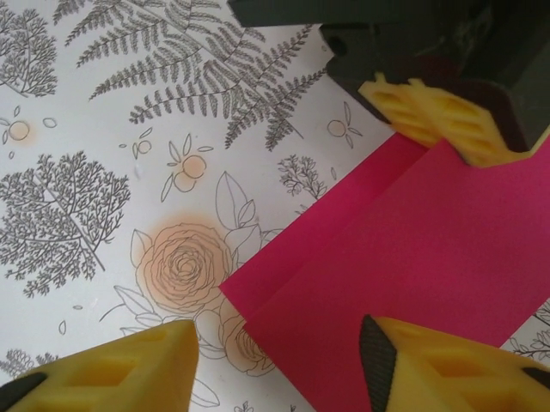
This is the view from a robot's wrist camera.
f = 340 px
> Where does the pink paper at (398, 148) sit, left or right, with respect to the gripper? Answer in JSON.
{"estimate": "right"}
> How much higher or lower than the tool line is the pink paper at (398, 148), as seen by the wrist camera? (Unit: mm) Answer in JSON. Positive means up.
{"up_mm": 35}
